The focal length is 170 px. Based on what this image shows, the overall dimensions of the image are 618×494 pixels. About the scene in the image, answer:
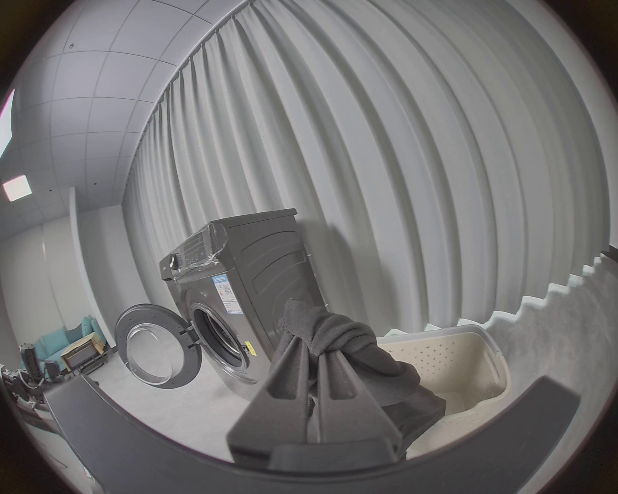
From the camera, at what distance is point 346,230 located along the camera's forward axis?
2.495 feet

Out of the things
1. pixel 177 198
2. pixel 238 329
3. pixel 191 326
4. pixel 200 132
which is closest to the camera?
pixel 238 329

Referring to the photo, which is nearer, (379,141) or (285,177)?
(379,141)

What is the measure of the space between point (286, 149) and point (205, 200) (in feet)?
2.654

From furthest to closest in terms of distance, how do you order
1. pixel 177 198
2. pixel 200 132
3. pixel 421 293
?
pixel 177 198, pixel 200 132, pixel 421 293

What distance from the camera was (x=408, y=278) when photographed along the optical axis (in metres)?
0.713

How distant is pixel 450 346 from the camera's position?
1.217 ft

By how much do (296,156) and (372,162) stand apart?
391 mm

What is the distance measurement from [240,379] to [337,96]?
53.90 inches

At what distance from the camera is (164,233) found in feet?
5.051

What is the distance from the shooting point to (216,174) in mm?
1062

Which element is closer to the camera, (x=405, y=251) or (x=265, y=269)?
(x=265, y=269)

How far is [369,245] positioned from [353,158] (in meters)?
0.432

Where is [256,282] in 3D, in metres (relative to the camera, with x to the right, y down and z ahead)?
(-0.147, 0.100, 0.440)

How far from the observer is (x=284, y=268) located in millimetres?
562

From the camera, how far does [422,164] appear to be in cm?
56.9

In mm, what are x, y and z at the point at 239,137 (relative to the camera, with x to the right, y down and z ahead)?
(-417, -645, 838)

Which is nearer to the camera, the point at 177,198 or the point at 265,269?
the point at 265,269

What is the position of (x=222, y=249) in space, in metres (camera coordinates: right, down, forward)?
(-0.209, 0.008, 0.373)

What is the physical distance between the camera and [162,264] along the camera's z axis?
600 millimetres

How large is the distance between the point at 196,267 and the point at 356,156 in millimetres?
781

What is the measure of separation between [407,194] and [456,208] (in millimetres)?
237

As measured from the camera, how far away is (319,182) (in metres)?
0.803
